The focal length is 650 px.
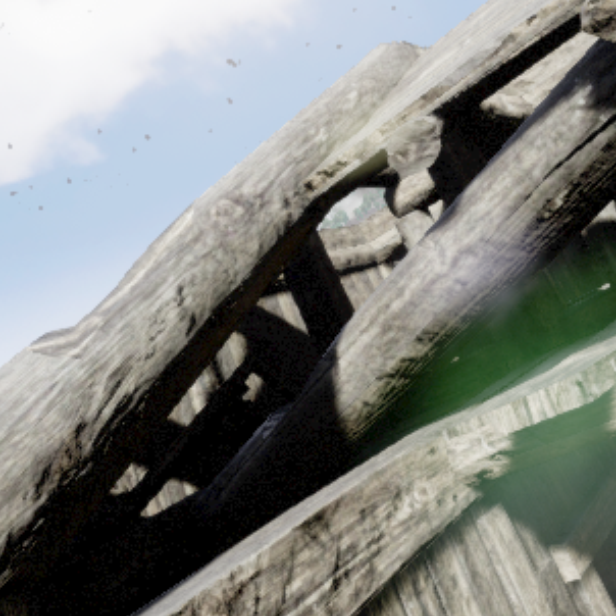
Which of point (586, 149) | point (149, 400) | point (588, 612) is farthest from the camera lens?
point (588, 612)

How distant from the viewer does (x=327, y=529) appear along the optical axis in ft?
9.43

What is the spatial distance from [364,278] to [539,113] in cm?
880

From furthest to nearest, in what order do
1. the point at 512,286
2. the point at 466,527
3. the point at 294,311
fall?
1. the point at 294,311
2. the point at 466,527
3. the point at 512,286

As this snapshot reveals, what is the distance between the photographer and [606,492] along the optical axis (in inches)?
176

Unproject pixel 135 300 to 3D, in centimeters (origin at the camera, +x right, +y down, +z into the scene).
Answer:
(-63, -5, 265)

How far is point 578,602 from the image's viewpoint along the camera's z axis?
3961 mm

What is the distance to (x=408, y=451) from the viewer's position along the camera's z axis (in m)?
3.41

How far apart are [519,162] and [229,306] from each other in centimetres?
150

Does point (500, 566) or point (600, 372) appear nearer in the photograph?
point (600, 372)

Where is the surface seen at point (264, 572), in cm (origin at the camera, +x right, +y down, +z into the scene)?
(-13, 92, 260)

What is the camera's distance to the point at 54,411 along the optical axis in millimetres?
2261

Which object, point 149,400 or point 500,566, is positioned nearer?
point 149,400

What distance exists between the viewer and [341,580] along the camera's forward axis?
2826mm

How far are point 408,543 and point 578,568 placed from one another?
55.5 inches

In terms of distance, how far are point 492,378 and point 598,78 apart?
11.6 feet

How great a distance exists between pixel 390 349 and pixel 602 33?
197 cm

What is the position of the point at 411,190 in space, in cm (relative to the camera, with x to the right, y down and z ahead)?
(142, -161, 872)

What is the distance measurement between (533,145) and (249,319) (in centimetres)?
701

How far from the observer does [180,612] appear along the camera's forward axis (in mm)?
2341

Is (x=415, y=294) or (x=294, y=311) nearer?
(x=415, y=294)

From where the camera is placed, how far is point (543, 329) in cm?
532

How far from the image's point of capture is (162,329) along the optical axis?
261cm
